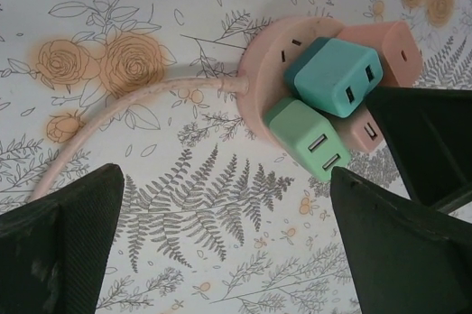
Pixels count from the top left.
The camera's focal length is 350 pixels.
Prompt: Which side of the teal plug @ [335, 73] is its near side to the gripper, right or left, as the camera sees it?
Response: left

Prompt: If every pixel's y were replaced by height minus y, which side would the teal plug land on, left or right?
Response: right

